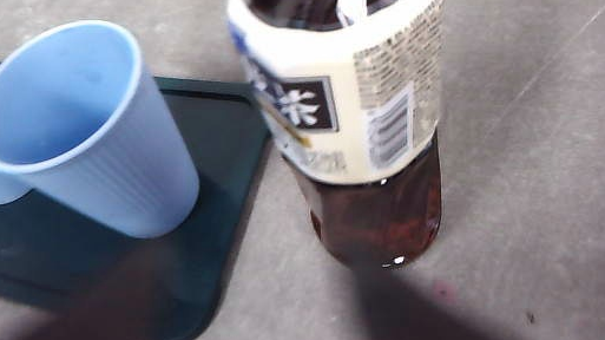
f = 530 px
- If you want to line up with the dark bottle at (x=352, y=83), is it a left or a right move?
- right
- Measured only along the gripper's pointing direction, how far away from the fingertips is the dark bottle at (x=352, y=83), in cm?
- 3.7 centimetres
